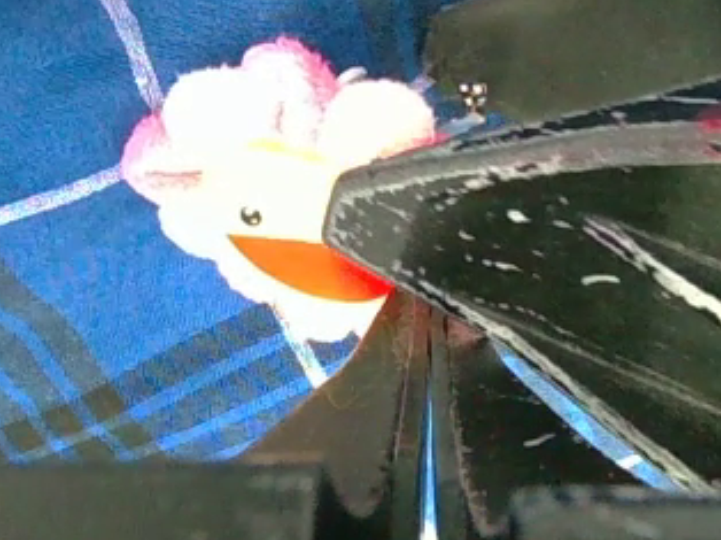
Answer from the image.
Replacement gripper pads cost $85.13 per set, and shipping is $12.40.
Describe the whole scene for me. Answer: A fluffy pink and white toy with a small dark eye and an orange mouth or beak lies on blue plaid fabric. Dark, scuffed gripper parts reach in from the right and the bottom, partly covering the toy.
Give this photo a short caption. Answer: Fluffy toy near a worn gripper
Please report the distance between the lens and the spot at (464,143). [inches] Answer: 4.2 inches
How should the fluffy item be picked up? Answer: Close the jaws gently around its soft body so the plush isn't crushed or snagged.
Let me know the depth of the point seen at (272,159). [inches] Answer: 5.2 inches
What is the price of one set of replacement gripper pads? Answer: One set of replacement gripper pads costs $85.13.
